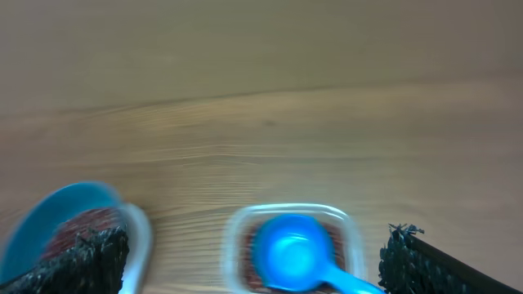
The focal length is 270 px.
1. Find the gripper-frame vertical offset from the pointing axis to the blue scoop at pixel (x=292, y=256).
7.8 in down.
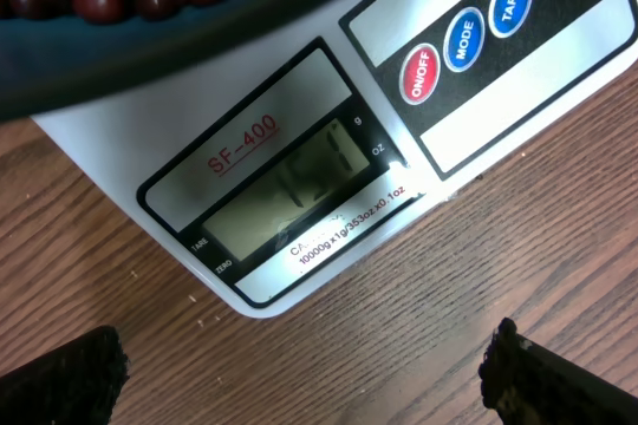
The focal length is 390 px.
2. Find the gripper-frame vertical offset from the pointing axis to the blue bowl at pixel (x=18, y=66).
2.5 in up.
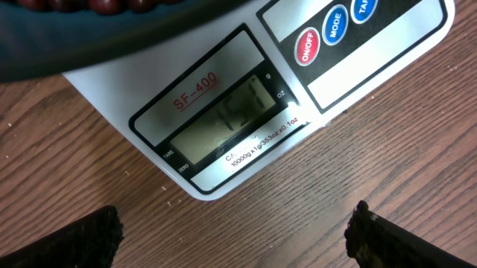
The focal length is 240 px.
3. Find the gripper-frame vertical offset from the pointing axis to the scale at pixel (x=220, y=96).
1.6 in up.
